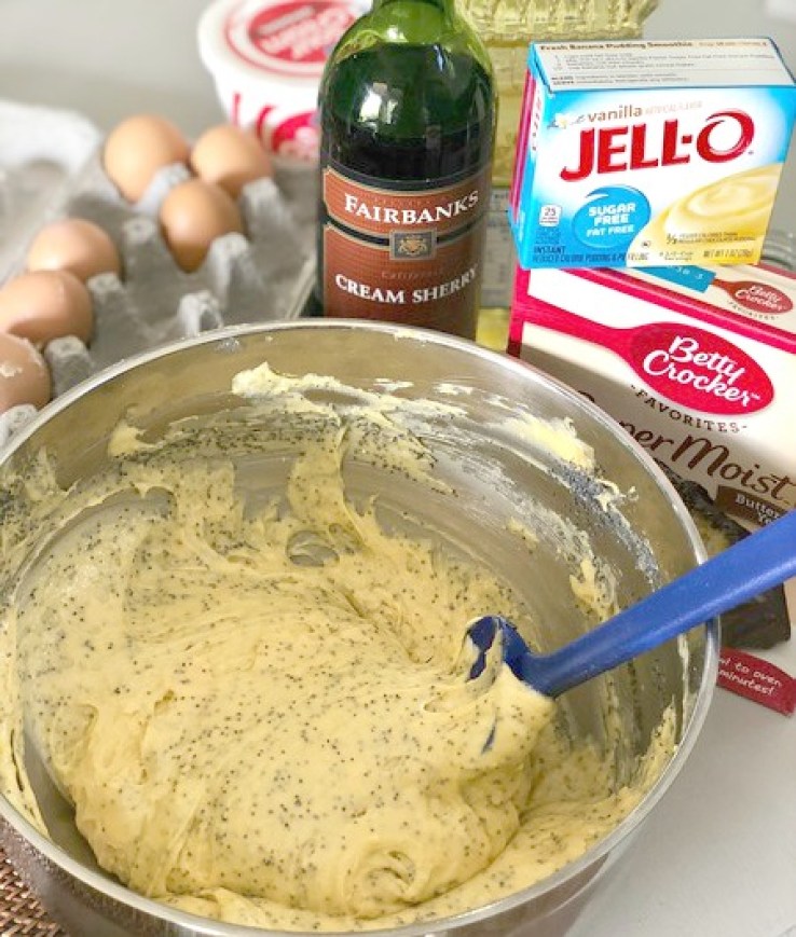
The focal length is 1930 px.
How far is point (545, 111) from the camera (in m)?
0.77
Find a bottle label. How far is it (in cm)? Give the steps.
Pixel: (403, 248)
Edges: (324, 231), (479, 265)
Apparent size = sqrt((479 - 324)^2 + (265 - 231)^2) = 159 px
Actual size: about 6.9 cm
Depth = focal length * actual size / apparent size = 1930 * 6.9 / 159 = 83.8 cm
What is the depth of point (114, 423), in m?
0.83
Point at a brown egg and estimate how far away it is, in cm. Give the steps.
Pixel: (74, 249)
Edges: (30, 245), (118, 253)
Apparent size = sqrt((118 - 30)^2 + (253 - 245)^2) = 88 px
Actual size: about 4.3 cm
Depth = focal length * actual size / apparent size = 1930 * 4.3 / 88 = 94.3 cm
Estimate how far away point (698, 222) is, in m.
0.80
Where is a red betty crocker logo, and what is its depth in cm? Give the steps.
Pixel: (698, 369)
Edges: (628, 341), (772, 399)
Apparent size = sqrt((772 - 628)^2 + (399 - 341)^2) = 155 px
Actual size: about 6.5 cm
Depth = focal length * actual size / apparent size = 1930 * 6.5 / 155 = 80.9 cm
